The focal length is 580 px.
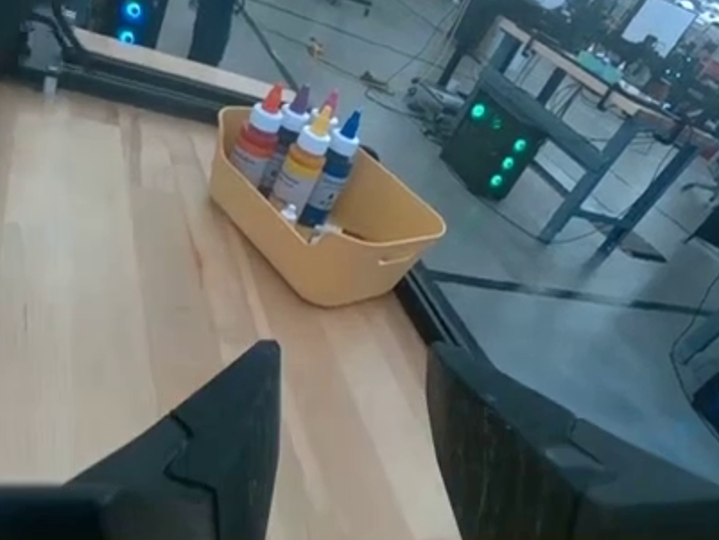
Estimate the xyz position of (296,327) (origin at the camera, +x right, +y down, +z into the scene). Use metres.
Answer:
(-0.050, 0.044, 0.449)

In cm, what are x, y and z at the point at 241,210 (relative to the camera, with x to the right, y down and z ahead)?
(-10.4, -5.2, 50.0)

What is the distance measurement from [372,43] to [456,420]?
16.076 ft

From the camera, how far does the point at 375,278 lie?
0.490m

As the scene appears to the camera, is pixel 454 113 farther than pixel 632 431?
Yes

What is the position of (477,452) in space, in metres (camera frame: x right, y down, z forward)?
(0.017, 0.027, 0.087)

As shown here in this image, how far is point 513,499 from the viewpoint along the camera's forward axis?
0.253 ft

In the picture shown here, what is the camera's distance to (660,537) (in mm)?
51

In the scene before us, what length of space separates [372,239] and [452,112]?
142.51 inches

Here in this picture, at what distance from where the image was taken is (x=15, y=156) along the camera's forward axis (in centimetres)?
45.3

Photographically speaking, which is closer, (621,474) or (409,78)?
(621,474)

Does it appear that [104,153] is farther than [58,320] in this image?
Yes

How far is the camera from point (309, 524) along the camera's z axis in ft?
1.047

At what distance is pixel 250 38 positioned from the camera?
12.629 feet

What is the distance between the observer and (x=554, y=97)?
11.932 ft

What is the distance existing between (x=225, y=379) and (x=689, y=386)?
3108 millimetres

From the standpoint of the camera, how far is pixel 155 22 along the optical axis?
2446 mm

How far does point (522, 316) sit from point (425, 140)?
1812mm

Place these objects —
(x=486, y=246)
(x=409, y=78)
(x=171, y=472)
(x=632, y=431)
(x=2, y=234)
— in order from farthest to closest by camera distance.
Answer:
(x=409, y=78) → (x=486, y=246) → (x=632, y=431) → (x=2, y=234) → (x=171, y=472)

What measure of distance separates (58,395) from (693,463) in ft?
8.153

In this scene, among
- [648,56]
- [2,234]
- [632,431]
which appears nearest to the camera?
[2,234]

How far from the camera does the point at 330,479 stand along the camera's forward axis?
35.0cm

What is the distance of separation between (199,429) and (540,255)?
11.033ft
